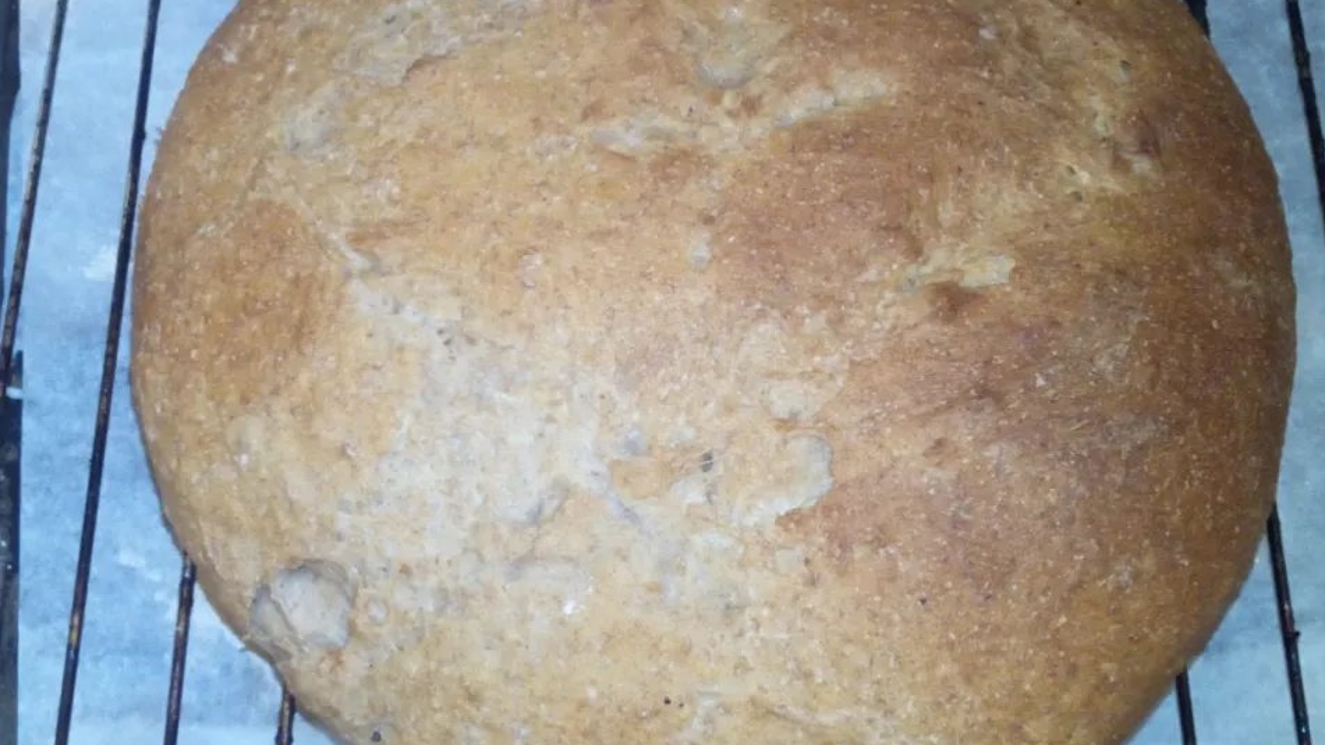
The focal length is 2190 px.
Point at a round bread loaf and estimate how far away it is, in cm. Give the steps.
Position in the image: (715, 327)
Endpoints: (151, 183), (1271, 483)
Apparent span = sqrt((1271 - 151)^2 + (483 - 183)^2) = 1159 px
Actual span: about 26.0 cm
Distance from the camera = focal length * actual span / apparent span = 2190 * 26.0 / 1159 = 49.1 cm
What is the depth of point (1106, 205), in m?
0.503
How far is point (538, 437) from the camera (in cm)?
47.8
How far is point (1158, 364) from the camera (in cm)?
49.2
